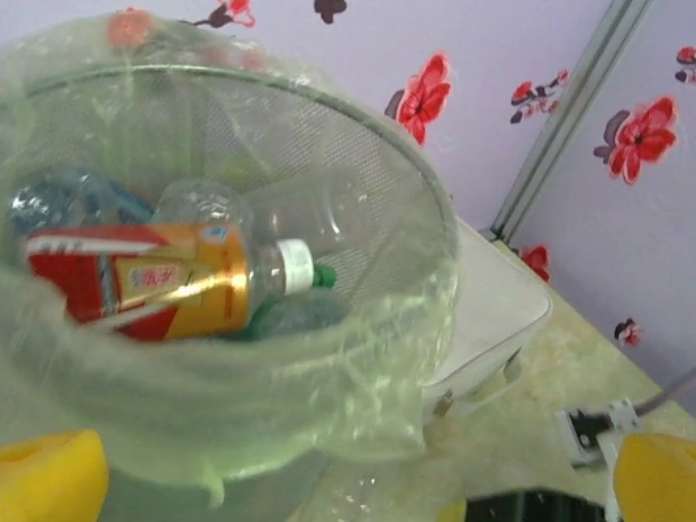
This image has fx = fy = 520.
Could you estimate how far the spot at [561, 315] is from the camera?
A. 1.043 meters
B. 0.475 meters
C. 0.704 meters
D. 1.544 meters

C

Depth reading at the spot at [293, 114]?
A. 1.404 meters
B. 0.380 meters
C. 0.730 meters

B

Camera-to-spot at [151, 411] range?
A. 1.638 meters
B. 0.794 meters
C. 0.187 meters
D. 0.385 meters

C

Tell me the distance between the spot at [151, 411] and the spot at [561, 315].
A. 0.635 meters
B. 0.377 meters
C. 0.224 meters

A

Give me the depth of the spot at [585, 51].
A. 0.218 meters
B. 0.124 meters
C. 0.381 meters
D. 0.666 meters

D

The spot at [419, 162] — depth?
A. 0.186 meters
B. 0.592 meters
C. 0.332 meters

C

quick q: the spot at [417, 373] farther from cam than the spot at [297, 121]?
A. Yes
B. No

B

